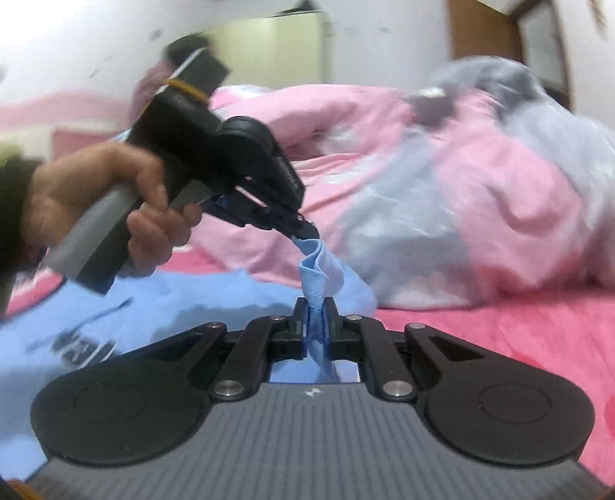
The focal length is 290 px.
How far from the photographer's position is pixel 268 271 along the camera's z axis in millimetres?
401

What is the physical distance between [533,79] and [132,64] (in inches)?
79.78

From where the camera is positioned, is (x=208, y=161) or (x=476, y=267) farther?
(x=476, y=267)

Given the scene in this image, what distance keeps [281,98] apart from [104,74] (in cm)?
140.2

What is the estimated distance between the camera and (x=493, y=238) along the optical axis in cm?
28.7

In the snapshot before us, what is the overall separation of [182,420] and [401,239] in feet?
1.022

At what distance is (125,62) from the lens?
4.124ft

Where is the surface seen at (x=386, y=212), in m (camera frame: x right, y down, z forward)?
(0.097, -0.035, 0.360)

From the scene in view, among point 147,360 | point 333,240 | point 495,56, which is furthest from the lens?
point 495,56

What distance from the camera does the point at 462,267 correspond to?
11.51 inches

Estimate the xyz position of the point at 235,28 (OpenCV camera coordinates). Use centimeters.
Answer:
(-60.0, -165.9, 174.6)

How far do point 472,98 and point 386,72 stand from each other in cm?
193.7

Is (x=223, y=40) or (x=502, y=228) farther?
(x=223, y=40)

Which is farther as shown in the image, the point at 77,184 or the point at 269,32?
the point at 269,32

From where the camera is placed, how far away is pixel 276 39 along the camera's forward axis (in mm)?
1750

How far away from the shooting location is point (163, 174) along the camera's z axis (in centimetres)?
17.3

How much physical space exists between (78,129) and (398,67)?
2.286 m

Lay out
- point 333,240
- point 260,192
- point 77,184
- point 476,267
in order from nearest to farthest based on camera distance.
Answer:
point 77,184, point 260,192, point 476,267, point 333,240

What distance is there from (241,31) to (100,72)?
114.7 centimetres

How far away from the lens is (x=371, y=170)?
0.480m

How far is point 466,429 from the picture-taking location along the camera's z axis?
40mm

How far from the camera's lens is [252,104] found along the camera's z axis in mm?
597

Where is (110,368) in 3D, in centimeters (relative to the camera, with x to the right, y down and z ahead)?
(-5.2, 3.3, 5.5)
